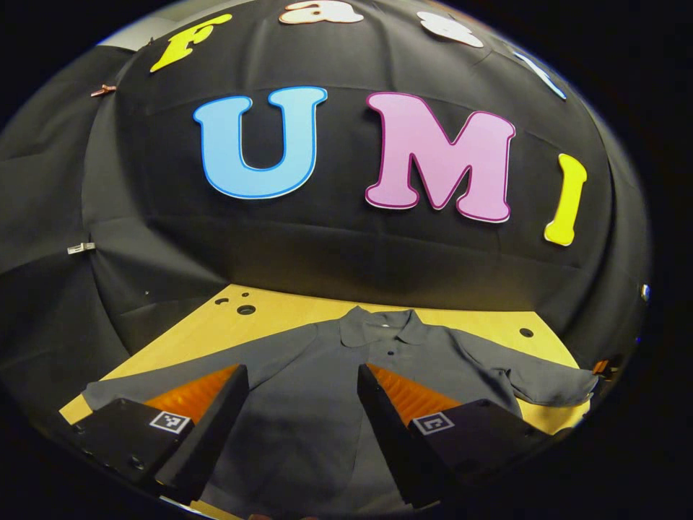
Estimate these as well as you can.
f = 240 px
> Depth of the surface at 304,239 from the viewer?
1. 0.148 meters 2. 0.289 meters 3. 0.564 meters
3
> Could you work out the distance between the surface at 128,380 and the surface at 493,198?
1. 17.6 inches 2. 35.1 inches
2
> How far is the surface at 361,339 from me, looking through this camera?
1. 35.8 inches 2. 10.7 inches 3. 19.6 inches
3
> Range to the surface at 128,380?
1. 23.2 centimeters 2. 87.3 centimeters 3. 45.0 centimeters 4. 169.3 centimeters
1
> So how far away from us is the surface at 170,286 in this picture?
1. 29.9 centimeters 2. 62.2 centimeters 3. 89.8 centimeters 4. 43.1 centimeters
2
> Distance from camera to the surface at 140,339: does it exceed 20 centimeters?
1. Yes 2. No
1
